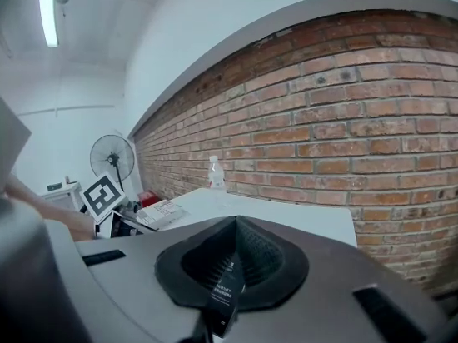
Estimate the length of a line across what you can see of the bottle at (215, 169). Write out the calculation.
Physical span ≈ 14.1 cm
Edges: (214, 155), (218, 190)
Span in the image = √((218 - 214)² + (190 - 155)²) = 35 px
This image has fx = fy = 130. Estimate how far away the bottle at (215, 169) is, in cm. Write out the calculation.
Distance from the camera = focal length × physical span / span in the image = 130 × 14.1 / 35 = 52.4 cm
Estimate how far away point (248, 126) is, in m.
0.547
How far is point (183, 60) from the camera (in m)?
0.557
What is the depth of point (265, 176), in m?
0.531
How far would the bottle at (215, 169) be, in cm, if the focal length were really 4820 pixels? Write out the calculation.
Distance from the camera = focal length × physical span / span in the image = 4820 × 14.1 / 35 = 1941.8 cm
